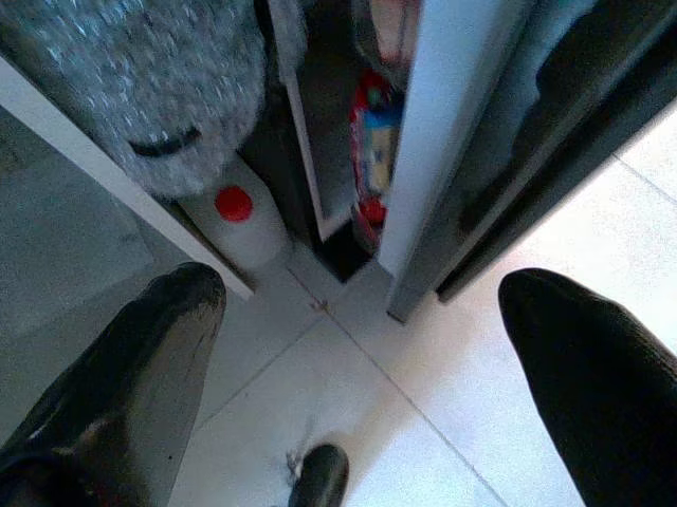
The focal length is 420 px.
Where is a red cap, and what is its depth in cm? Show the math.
Location: (234, 205)
Edges: (221, 189), (246, 219)
Size in pixels = sqrt((246 - 221)^2 + (219 - 189)^2) = 39 px
Real size: about 5.2 cm
Distance = focal length * real size / size in pixels = 420 * 5.2 / 39 = 56.0 cm
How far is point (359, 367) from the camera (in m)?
0.686
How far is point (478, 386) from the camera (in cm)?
66.4
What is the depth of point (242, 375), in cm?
69.4
